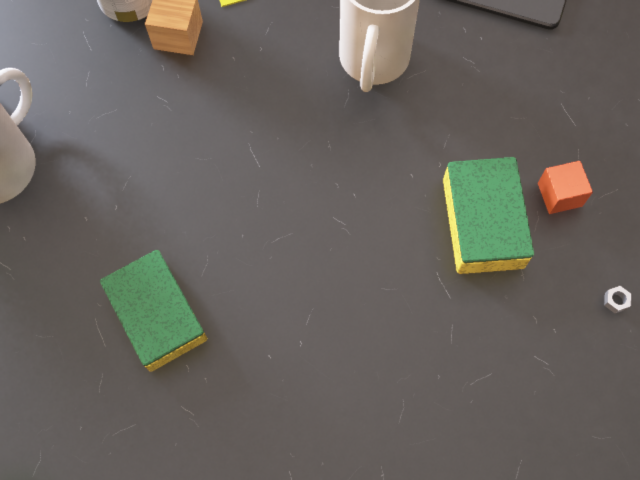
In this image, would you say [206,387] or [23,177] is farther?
[23,177]

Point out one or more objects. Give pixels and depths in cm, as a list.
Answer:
- cube [564,187]: 71.4 cm
- mug [378,33]: 70.3 cm

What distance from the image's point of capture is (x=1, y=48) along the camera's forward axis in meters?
0.809

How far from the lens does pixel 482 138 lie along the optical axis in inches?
30.23

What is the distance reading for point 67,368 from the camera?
69.3 centimetres

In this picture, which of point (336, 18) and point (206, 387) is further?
point (336, 18)

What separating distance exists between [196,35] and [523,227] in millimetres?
367

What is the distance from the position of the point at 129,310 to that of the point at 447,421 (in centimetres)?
27.9

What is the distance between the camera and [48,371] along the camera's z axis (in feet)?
2.270

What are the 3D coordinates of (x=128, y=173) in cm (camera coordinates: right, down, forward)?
(-17.8, -6.2, 75.8)

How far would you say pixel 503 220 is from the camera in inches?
27.57

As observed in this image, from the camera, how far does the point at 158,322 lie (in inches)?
26.68

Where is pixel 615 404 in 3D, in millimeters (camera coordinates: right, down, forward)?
(245, 136, 678)

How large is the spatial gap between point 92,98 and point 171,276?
214 mm

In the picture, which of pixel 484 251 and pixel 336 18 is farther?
pixel 336 18

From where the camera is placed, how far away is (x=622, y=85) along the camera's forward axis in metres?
0.787

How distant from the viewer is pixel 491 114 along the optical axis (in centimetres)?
77.7

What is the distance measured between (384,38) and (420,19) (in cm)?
11.4
